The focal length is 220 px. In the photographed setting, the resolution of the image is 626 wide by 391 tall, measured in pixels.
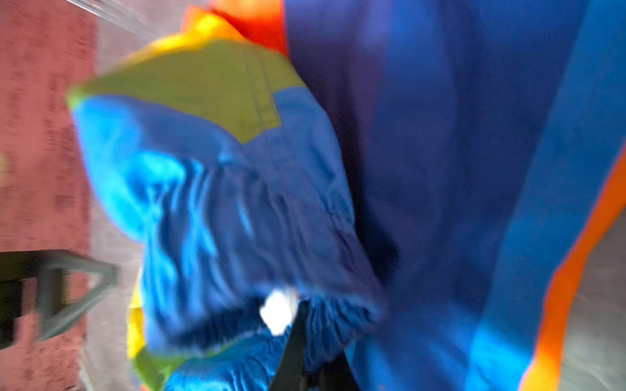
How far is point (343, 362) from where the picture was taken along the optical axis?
6.2 cm

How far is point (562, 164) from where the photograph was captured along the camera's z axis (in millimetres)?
85

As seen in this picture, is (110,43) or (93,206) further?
(93,206)

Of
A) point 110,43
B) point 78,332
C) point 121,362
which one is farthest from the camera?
point 78,332

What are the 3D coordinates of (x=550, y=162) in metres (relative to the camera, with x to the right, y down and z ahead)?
(0.095, -0.010, 0.087)

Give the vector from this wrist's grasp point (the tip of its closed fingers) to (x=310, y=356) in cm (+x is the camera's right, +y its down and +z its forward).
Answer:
(0.2, -0.2, -2.5)

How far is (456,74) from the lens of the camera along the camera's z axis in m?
0.09

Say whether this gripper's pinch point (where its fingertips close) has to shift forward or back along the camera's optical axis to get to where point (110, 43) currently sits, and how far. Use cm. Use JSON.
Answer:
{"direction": "forward", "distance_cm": 33.1}

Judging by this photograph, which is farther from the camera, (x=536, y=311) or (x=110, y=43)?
(x=110, y=43)

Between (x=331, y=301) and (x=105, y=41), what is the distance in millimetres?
632

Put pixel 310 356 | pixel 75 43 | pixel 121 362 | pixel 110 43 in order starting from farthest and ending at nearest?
pixel 75 43 > pixel 110 43 > pixel 121 362 > pixel 310 356

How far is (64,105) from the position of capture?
475 millimetres

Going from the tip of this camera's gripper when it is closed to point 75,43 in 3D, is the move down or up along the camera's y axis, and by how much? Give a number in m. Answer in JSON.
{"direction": "up", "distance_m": 0.350}

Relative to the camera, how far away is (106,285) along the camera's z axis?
0.566 feet

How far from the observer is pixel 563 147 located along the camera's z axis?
0.274 ft

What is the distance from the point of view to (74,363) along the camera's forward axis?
533mm

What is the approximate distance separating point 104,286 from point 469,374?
0.824 feet

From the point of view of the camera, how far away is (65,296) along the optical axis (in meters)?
0.18

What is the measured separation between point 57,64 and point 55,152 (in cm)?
17.2

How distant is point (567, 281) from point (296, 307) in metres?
0.12

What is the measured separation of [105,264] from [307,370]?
19.4 centimetres

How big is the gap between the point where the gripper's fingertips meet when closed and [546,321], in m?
0.11

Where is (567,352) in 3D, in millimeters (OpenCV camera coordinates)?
(118, 70, 100)

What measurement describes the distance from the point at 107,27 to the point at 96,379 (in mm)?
675

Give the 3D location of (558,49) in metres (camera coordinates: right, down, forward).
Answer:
(0.092, -0.049, 0.081)

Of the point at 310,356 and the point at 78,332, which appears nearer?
the point at 310,356

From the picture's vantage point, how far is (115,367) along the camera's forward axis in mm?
392
